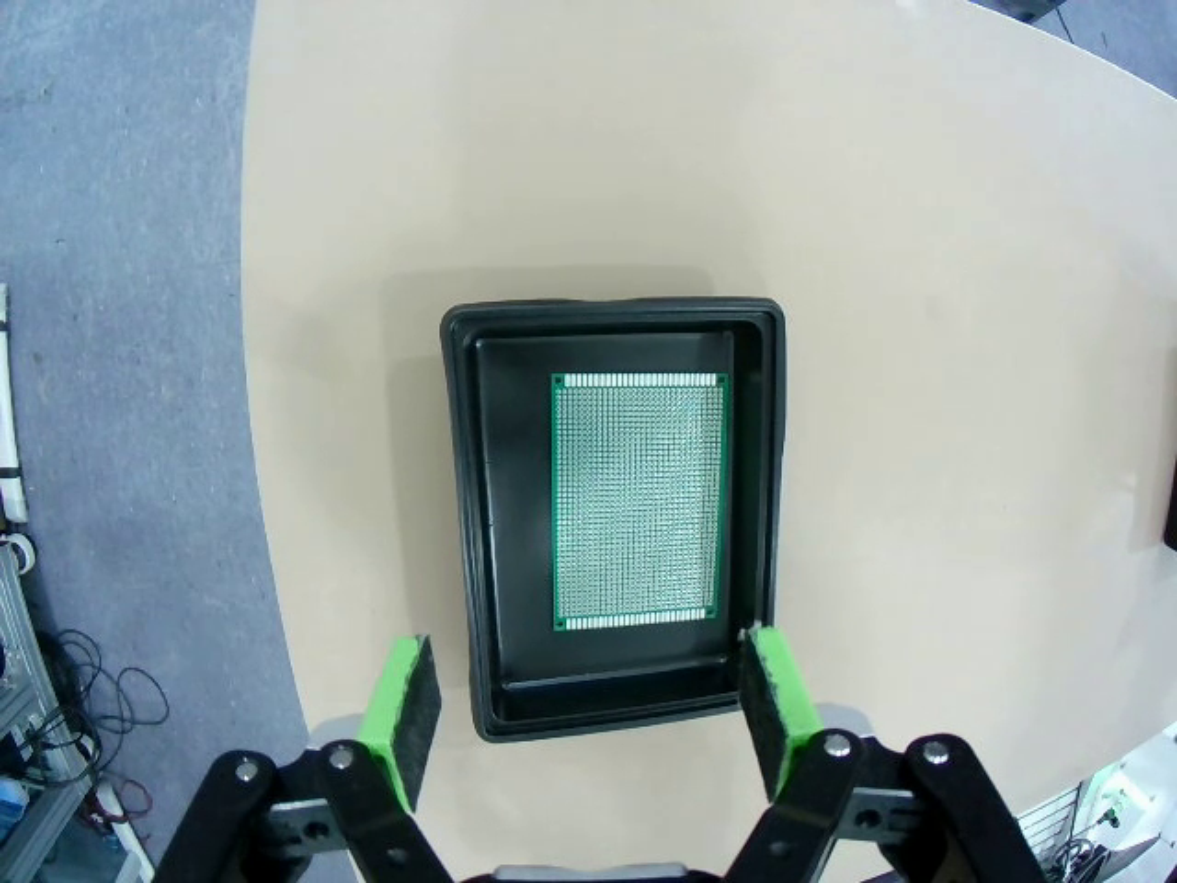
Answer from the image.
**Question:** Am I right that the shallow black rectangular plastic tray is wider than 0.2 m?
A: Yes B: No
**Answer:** B

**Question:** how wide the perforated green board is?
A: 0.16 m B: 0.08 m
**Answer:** B

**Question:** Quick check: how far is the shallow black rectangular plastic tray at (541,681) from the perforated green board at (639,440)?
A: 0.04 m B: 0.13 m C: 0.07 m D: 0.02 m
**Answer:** B

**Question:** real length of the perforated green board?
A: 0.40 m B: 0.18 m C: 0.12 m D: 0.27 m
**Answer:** C

